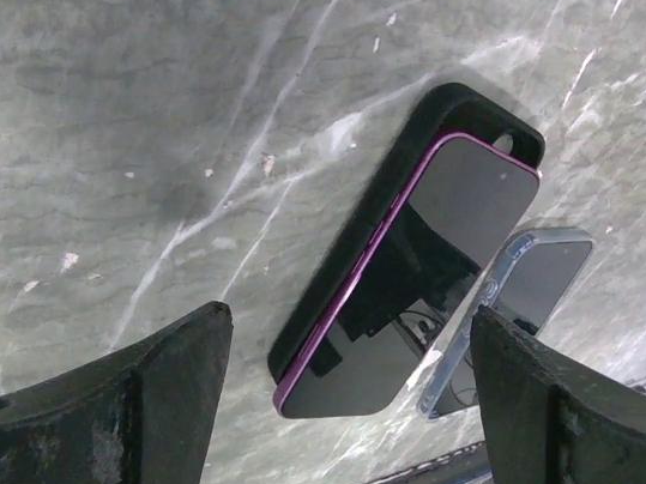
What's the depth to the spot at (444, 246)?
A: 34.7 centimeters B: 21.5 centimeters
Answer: B
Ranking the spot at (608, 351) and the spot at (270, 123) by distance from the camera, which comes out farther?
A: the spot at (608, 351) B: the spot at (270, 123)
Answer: A
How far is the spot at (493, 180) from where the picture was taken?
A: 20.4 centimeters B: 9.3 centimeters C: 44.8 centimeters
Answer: A
